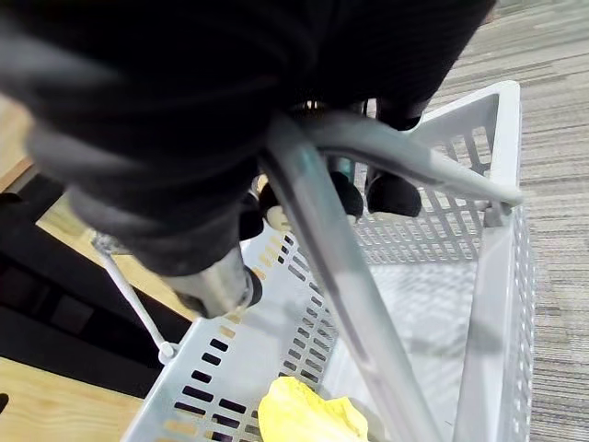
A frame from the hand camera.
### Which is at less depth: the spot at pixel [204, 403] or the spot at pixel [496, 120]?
spot at pixel [496, 120]

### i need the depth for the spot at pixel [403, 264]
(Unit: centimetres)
37.6

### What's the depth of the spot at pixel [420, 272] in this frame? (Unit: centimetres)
35.8

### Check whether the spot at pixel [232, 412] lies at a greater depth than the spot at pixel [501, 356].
Yep.

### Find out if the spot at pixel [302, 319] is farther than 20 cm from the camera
Yep.

